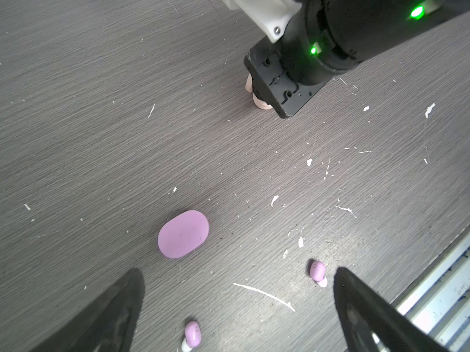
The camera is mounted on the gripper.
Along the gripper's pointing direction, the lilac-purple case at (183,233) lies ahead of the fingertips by 10.9 cm.
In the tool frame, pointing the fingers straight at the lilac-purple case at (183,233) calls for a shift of 5.8 cm to the left and 7.6 cm down.
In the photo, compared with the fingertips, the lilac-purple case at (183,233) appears higher.
